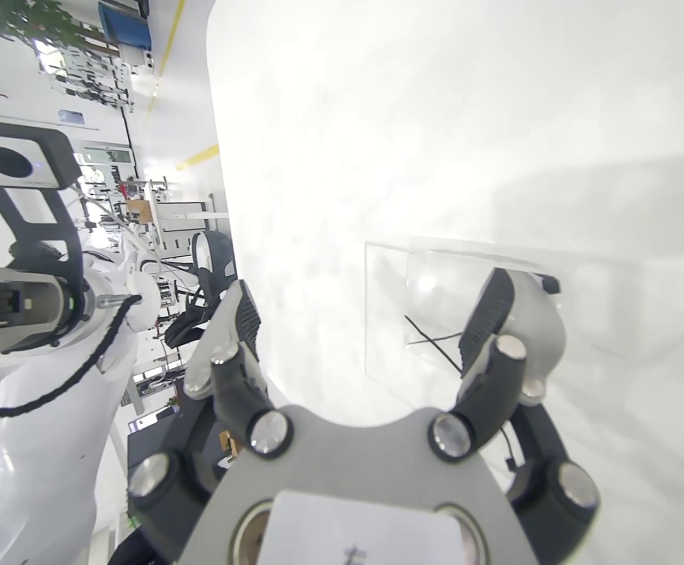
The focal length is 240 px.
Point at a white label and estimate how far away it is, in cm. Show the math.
Pixel: (310, 528)
Opposite edges: (267, 527), (459, 527)
Apparent size = 459 - 267 = 192 px
Actual size ≈ 3.6 cm
Depth = focal length * actual size / apparent size = 240 * 3.6 / 192 = 4.5 cm
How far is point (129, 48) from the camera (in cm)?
350.9
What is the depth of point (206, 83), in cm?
235.8
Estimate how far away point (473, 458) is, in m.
0.053
